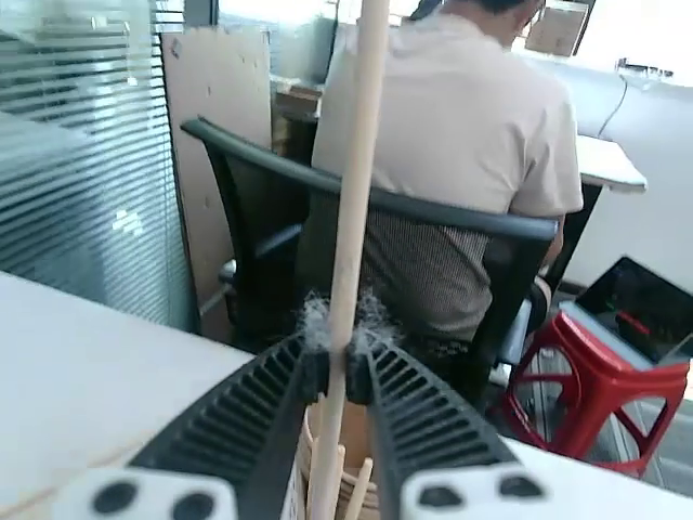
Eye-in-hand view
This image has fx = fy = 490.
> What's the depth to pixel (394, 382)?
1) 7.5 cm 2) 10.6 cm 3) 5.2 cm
2
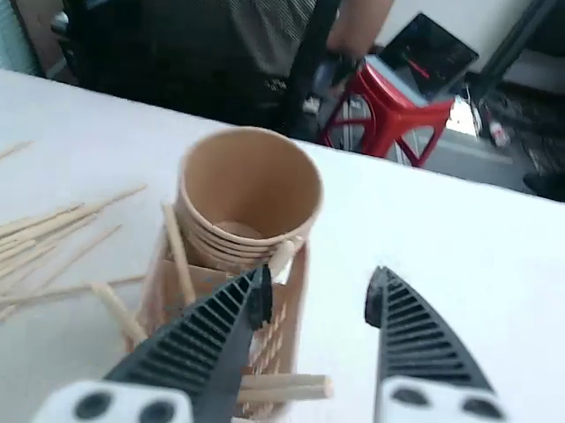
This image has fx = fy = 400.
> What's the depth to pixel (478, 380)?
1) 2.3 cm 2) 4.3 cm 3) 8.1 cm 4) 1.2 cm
3
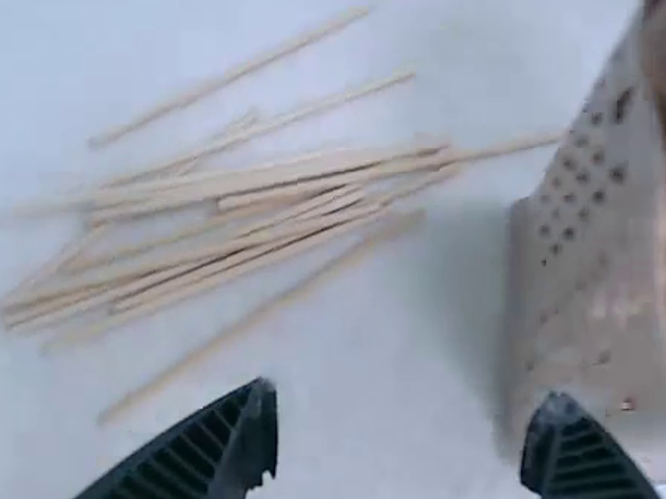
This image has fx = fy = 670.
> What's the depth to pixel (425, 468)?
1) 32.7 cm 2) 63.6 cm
1
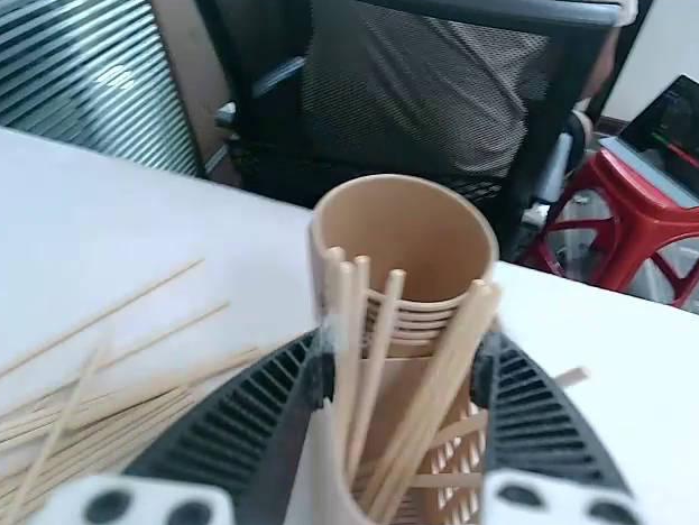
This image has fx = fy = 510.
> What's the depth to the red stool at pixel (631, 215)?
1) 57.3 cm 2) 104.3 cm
2
